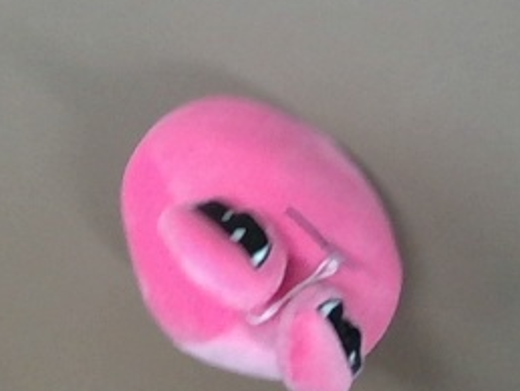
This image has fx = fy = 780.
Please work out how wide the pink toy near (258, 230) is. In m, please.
Roughly 0.180 m.
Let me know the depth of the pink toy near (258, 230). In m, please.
Roughly 0.376 m.
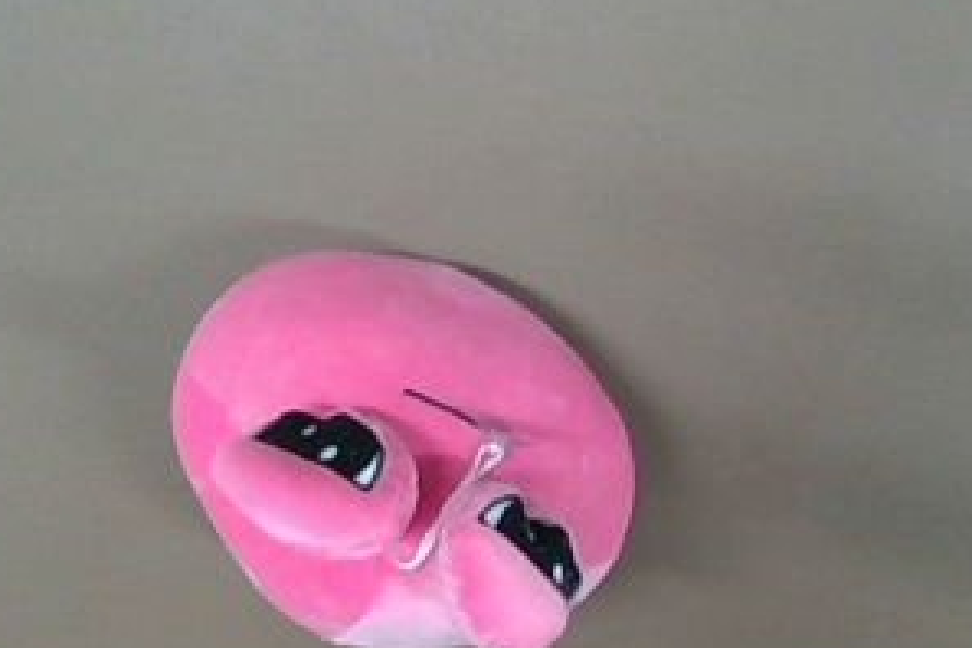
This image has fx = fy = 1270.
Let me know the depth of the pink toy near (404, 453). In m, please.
Roughly 0.414 m.
